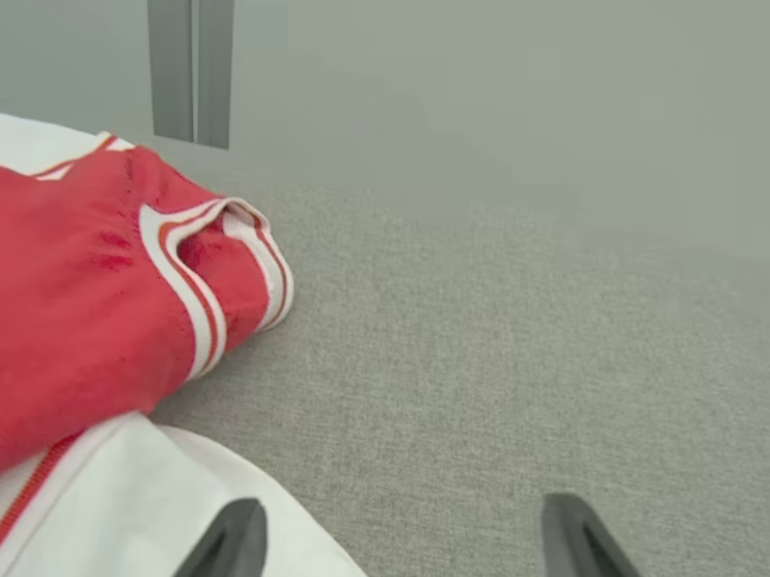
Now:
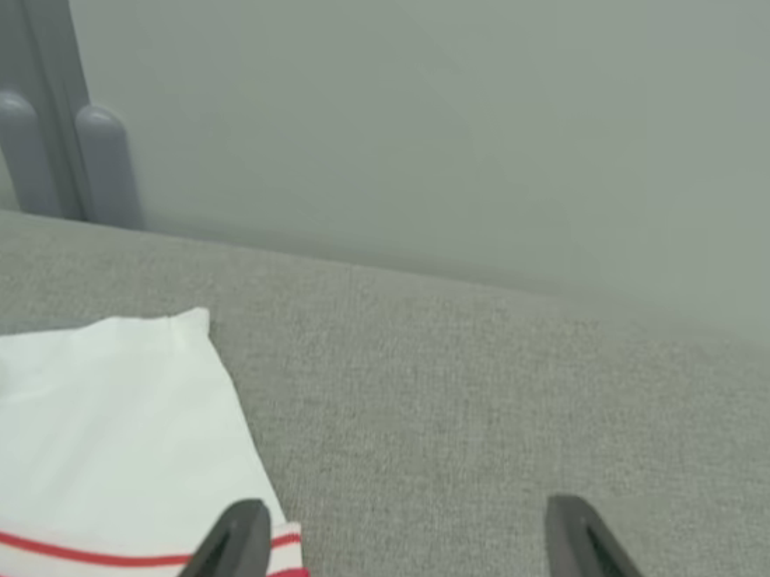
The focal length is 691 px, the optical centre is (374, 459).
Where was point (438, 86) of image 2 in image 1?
[512, 133]
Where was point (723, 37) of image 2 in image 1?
[727, 89]
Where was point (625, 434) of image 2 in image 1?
[721, 270]
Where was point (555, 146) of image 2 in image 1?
[602, 182]
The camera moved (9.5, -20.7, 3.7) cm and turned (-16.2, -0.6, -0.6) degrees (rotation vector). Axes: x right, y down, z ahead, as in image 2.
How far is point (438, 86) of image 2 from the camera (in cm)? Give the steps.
In image 1: (512, 133)
Lens distortion: small
Without the rotation = (512, 133) rotated by (16.2, 0.6, 0.6) degrees = (554, -151)
Parallax in y = -151 - 86 = -237 px
Pixels from centre = -151 - 459 = -610 px
Depth = (focal length × move down - pixels from centre × move ahead) / parallax = (691 × (-20.7) - (-610) × 3.7) / (-237) = (-14303.7 - (-2257)) / (-237) = -12046.7 / (-237) = 50.8 cm
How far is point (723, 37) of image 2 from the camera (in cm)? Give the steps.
In image 1: (727, 89)
Lens distortion: too large to triangulate
Depth by eye ≈ 46.2 cm
